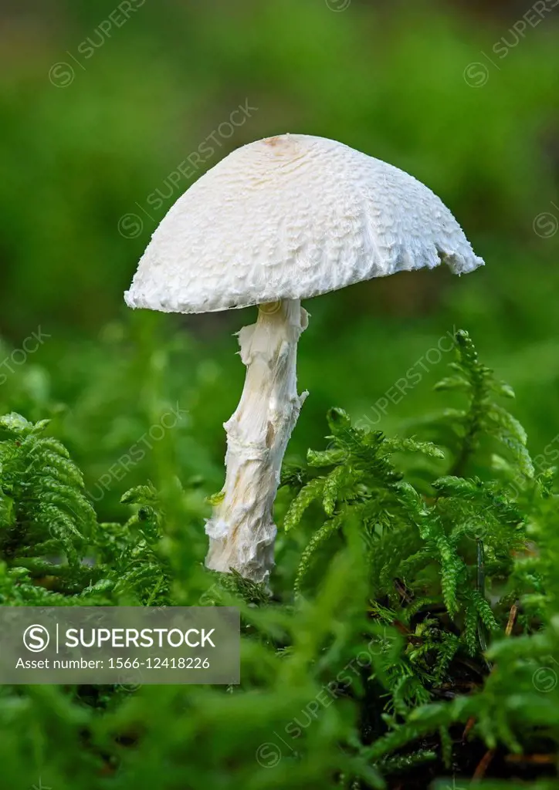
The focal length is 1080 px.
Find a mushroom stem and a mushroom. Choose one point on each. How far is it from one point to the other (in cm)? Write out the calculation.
Mushroom stem: pixel (258, 444), depth ≈ 13.1 cm
Mushroom: pixel (276, 266), depth ≈ 11.3 cm
Gap across the image ≈ 1.9 cm
Depth gap = 13.1 − 11.3 = 1.8 cm
Total distance = √(gap across the image² + depth gap²) = √(1.9² + 1.8²) = 2.6 cm
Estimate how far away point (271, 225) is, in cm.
11.4
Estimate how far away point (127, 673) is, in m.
0.11
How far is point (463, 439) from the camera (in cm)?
15.3
